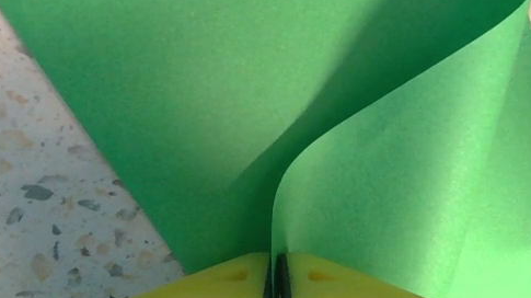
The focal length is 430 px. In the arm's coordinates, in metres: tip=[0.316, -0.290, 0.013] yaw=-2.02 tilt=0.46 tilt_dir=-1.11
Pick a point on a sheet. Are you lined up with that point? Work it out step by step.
Sheet: pixel (251, 19)
Going straight down, the gripper lands at: (276, 270)
Error right in the picture ≈ -0.006 m
Error up in the picture ≈ 0.054 m
Picture right, in the arm's axes = (cos(yaw), sin(yaw)) = (cos(-2.02), sin(-2.02)) = (-0.434, -0.901)
Picture up, in the arm's axes = (-sin(yaw), cos(yaw)) = (0.901, -0.434)
Move = error right · picture right + error up · picture up = -0.006 · (-0.434, -0.901) + 0.054 · (0.901, -0.434) = (0.051, -0.018) m
Goal = tip + move = (0.316, -0.290) + (0.051, -0.018) = (0.367, -0.308) m
Length of the move = √(0.051² + (-0.018)²) = 0.054 m
Lined up (within 0.02 m)? 0.054 ≥ 0.02, so no
